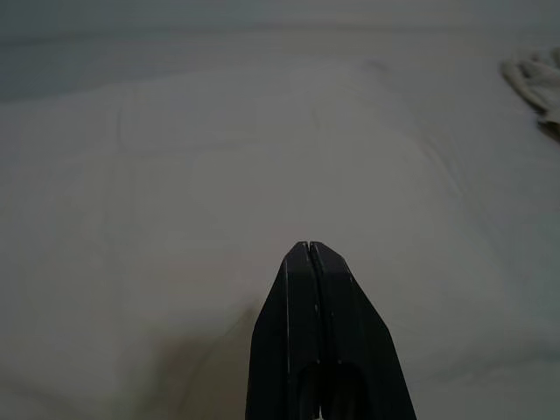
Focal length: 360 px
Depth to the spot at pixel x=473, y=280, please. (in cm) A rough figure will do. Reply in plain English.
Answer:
The spot at pixel x=473, y=280 has a depth from the camera of 24 centimeters.
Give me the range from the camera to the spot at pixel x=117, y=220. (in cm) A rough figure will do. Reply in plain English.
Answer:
Measured from the camera, the spot at pixel x=117, y=220 is 25 centimeters away.
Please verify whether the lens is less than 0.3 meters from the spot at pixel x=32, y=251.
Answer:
yes
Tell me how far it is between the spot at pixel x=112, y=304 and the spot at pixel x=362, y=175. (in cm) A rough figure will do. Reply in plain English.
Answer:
The straight-line distance between the spot at pixel x=112, y=304 and the spot at pixel x=362, y=175 is 20 centimeters.
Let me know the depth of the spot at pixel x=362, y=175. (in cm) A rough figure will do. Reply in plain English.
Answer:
The camera is separated from the spot at pixel x=362, y=175 by 28 centimeters.
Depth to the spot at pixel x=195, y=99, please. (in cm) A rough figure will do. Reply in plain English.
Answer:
The spot at pixel x=195, y=99 sits 33 centimeters from the camera.
